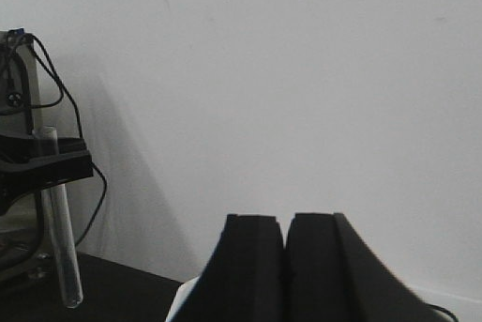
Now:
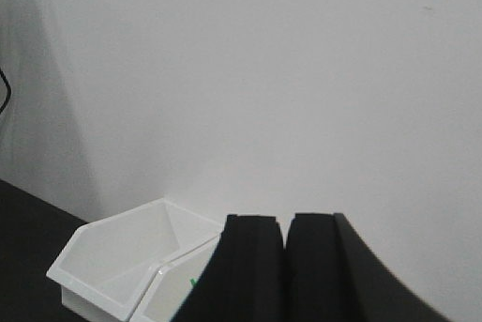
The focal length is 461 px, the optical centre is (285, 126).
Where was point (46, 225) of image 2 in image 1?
[155, 293]
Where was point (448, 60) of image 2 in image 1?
[472, 58]
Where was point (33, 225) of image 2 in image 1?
[144, 295]
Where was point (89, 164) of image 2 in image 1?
[180, 230]
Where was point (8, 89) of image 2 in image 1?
[104, 180]
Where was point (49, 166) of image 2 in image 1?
[148, 240]
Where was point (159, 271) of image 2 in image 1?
hidden
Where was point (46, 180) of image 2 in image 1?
[148, 253]
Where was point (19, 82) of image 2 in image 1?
[111, 171]
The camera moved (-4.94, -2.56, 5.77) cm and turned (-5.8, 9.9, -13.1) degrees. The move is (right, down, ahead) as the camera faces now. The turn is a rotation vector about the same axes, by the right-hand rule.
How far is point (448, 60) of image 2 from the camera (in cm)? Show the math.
Match in image 1: (472, 58)
Lens distortion: small
Corrected for the turn = (472, 58) rotated by (5.8, -9.9, 13.1) degrees = (402, 49)
Parallax in x = 402 - 448 = -46 px
Pixels from centre = 402 - 285 = 117 px
Depth = (focal length × move right - pixels from centre × move ahead) / parallax = (461 × (-4.94) - 117 × 5.77) / (-46) = (-2277.34 - 675.09) / (-46) = -2952.43 / (-46) = 64.2 cm
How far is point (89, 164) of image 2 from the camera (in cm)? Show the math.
Match in image 1: (180, 230)
Lens distortion: small
Corrected for the turn = (180, 230) rotated by (5.8, -9.9, 13.1) degrees = (78, 150)
Parallax in y = 150 - 164 = -14 px
Pixels from centre = 150 - 126 = 24 px
Depth = (focal length × move down - pixels from centre × move ahead) / parallax = (461 × (-2.56) - 24 × 5.77) / (-14) = (-1180.16 - 138.48) / (-14) = -1318.64 / (-14) = 94.2 cm
